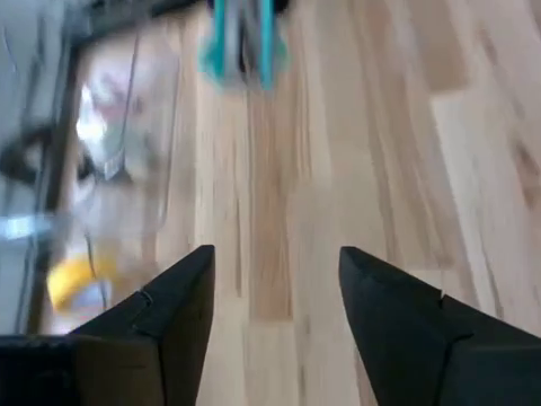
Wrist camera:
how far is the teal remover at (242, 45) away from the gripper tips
9.1 centimeters in a straight line.

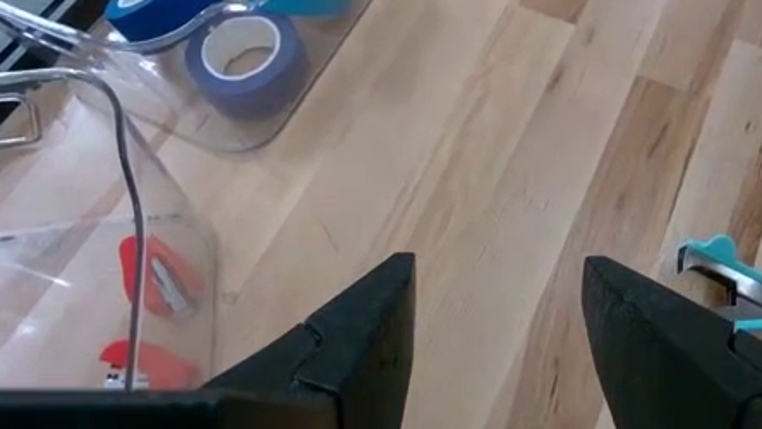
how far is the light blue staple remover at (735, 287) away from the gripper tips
18.9 centimeters in a straight line.

